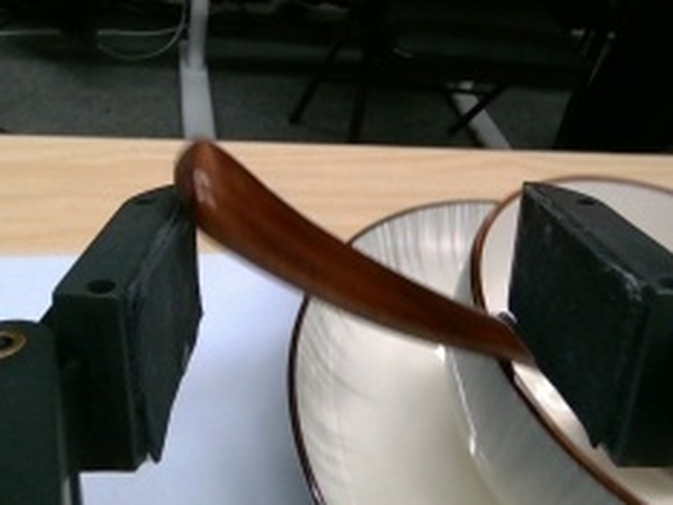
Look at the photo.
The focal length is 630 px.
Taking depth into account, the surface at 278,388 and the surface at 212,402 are 2.1 centimetres apart.
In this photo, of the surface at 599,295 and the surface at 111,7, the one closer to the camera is the surface at 599,295.
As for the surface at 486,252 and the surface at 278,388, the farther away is the surface at 278,388.
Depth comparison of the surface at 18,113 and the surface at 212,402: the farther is the surface at 18,113.
